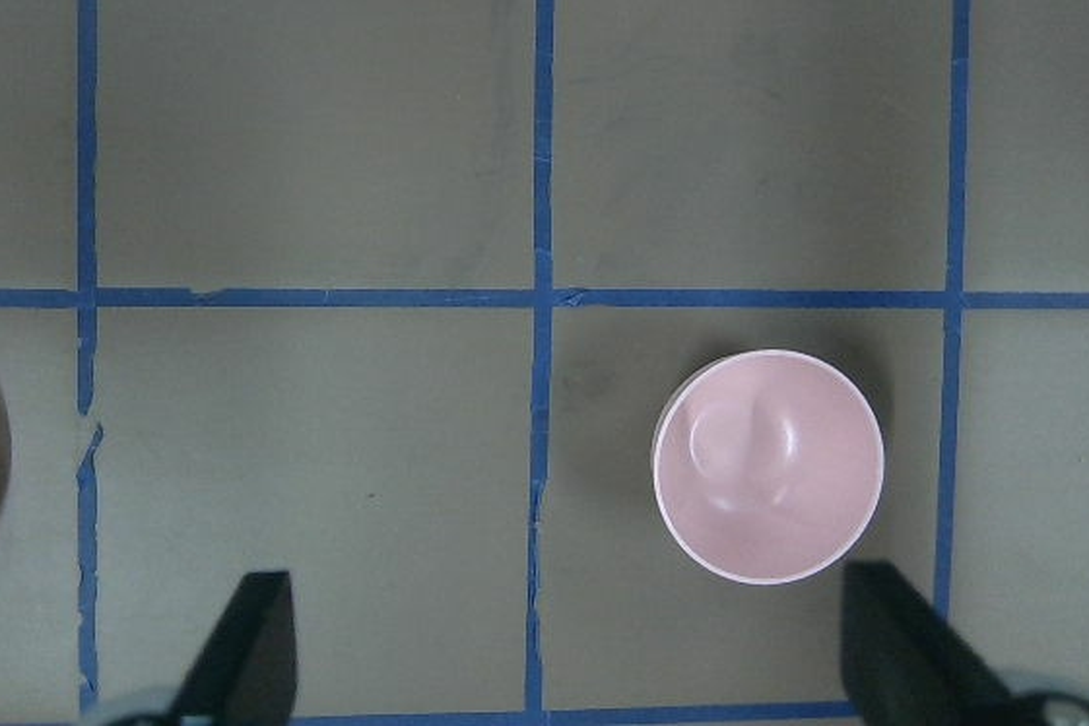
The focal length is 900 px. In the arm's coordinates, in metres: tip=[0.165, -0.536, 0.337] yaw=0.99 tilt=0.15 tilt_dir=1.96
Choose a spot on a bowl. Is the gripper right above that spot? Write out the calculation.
Bowl: at (769, 445)
Spot straight below the gripper: (473, 381)
Error right in the image ≈ 0.165 m
Error up in the image ≈ -0.041 m
Image right, in the arm's axes = (cos(yaw), sin(yaw)) = (cos(0.99), sin(0.99)) = (0.549, 0.836)
Image up, in the arm's axes = (-sin(yaw), cos(yaw)) = (-0.836, 0.549)
Move = error right · image right + error up · image up = 0.165 · (0.549, 0.836) + (-0.041) · (-0.836, 0.549) = (0.125, 0.115) m
Goal = tip + move = (0.165, -0.536) + (0.125, 0.115) = (0.290, -0.421) m
Length of the move = √(0.125² + 0.115²) = 0.170 m
Lined up (within 0.02 m)? 0.170 ≥ 0.02, so no
